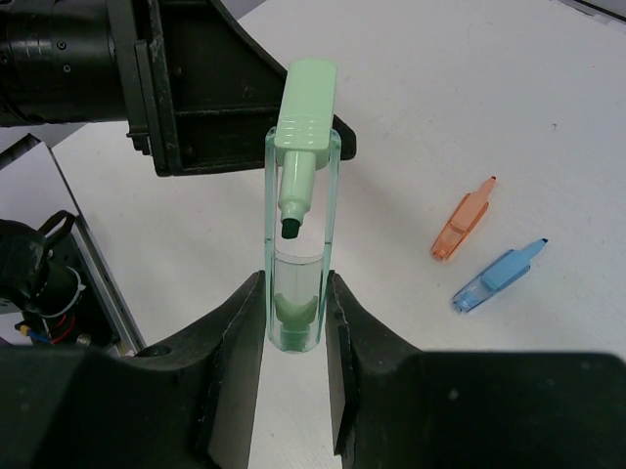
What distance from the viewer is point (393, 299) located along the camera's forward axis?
1.308 ft

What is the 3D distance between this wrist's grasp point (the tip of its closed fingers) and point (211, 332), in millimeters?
63

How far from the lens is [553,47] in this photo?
492 millimetres

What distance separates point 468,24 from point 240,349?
1.995ft

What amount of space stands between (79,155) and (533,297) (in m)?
0.65

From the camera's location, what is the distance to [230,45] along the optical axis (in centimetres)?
15.1

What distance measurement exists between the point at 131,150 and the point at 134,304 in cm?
24.9

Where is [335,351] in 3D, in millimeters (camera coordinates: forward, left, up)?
(93, -5, -27)

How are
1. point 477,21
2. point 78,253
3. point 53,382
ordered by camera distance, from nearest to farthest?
point 53,382 < point 78,253 < point 477,21

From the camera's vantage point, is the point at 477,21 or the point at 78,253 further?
the point at 477,21

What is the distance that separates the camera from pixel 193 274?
462 mm

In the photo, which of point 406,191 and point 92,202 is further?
point 92,202

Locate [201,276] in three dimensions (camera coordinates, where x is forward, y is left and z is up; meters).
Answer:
(0.458, 0.134, -0.043)

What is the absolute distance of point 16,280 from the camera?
37.4 cm

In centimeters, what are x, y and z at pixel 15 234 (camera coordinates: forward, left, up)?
(38.4, 30.3, 0.6)

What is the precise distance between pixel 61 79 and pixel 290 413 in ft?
1.08

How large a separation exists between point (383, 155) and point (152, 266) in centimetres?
32.1

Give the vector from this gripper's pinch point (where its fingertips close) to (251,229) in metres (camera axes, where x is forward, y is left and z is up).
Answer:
(0.321, 0.069, 0.030)

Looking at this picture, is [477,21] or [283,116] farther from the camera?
[477,21]

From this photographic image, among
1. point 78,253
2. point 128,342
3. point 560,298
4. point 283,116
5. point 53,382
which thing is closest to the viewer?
point 53,382

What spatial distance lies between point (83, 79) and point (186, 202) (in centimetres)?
34.9

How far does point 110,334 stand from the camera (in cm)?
44.0

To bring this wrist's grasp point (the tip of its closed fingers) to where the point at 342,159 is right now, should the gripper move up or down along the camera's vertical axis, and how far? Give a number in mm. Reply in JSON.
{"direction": "up", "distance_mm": 54}

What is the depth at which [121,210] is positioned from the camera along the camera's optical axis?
529 millimetres

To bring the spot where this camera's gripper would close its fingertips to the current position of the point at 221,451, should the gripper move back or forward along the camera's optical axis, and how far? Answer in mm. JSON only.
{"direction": "back", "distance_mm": 75}

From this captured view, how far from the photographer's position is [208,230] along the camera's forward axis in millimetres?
484

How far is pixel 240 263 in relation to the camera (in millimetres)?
454
